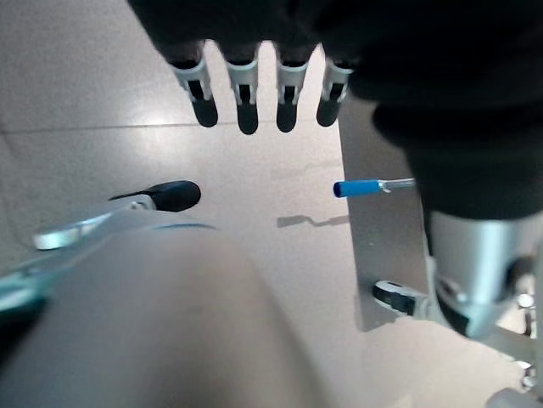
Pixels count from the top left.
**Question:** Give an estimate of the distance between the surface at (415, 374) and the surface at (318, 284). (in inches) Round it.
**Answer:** I get 20 in.

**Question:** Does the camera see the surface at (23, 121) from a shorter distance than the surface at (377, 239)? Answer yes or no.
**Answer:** yes

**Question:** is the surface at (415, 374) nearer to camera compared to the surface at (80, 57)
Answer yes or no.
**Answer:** no

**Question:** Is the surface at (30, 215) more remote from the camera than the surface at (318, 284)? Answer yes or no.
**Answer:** no

